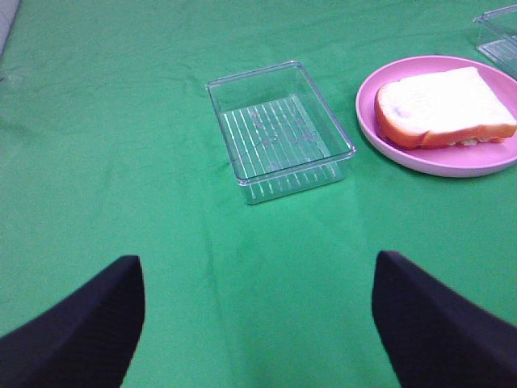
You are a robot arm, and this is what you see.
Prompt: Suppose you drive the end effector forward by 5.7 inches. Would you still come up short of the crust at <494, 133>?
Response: yep

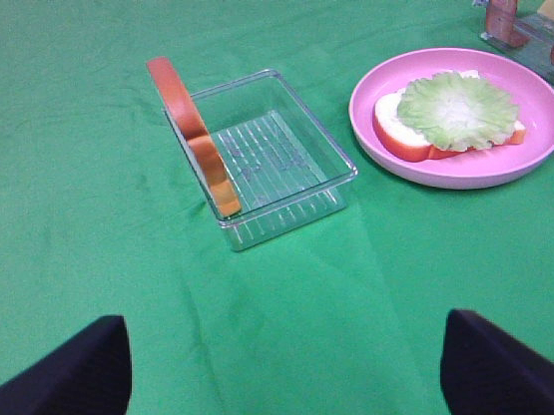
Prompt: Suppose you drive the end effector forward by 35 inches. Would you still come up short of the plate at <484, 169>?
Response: nope

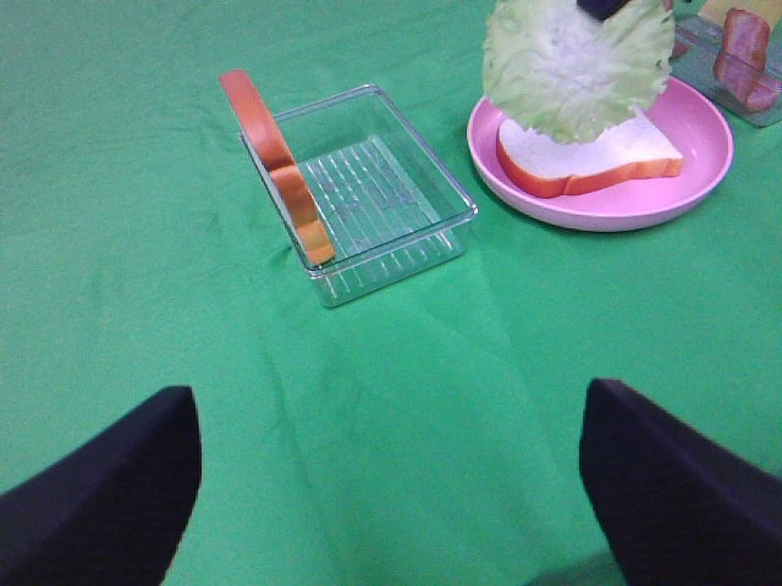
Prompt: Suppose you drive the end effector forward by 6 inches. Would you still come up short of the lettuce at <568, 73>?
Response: yep

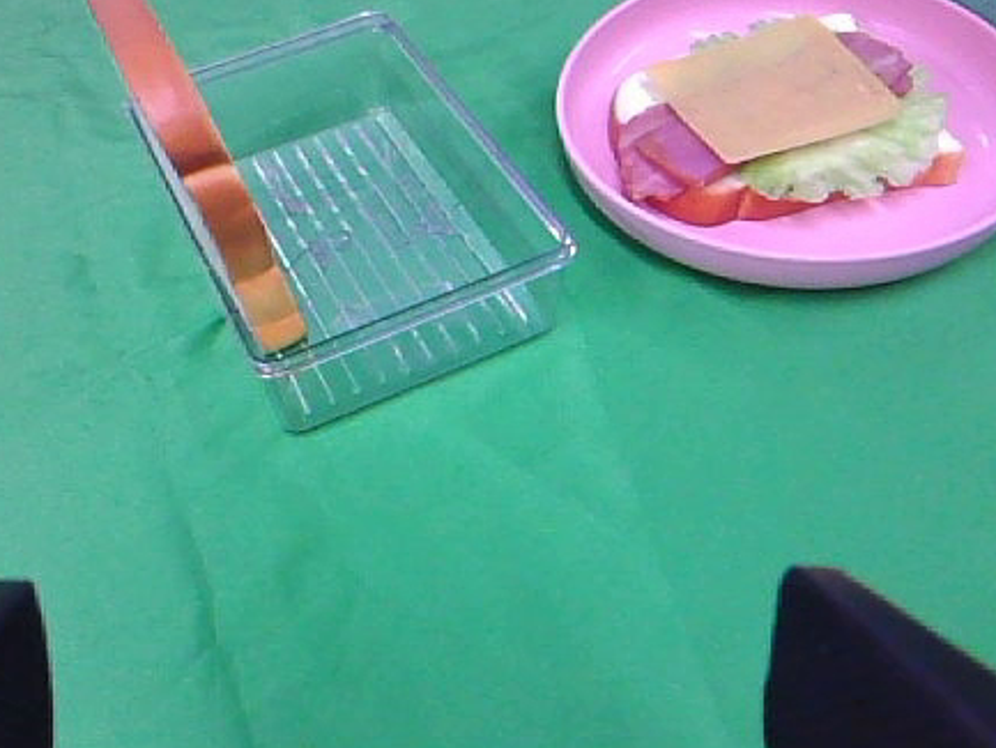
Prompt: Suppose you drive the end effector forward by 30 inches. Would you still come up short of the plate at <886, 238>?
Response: nope

